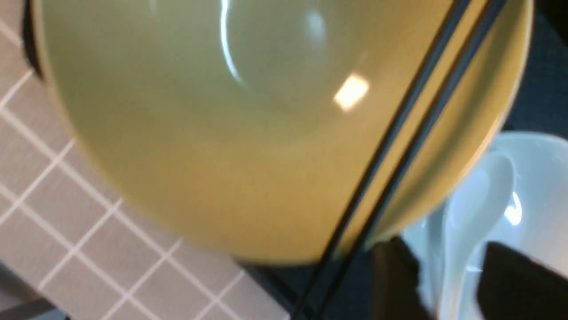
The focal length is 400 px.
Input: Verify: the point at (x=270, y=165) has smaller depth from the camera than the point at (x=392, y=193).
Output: Nope
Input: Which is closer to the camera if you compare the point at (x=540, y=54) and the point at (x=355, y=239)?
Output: The point at (x=355, y=239)
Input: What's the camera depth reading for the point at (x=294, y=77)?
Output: 258 millimetres
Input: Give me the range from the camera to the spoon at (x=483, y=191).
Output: 265 millimetres
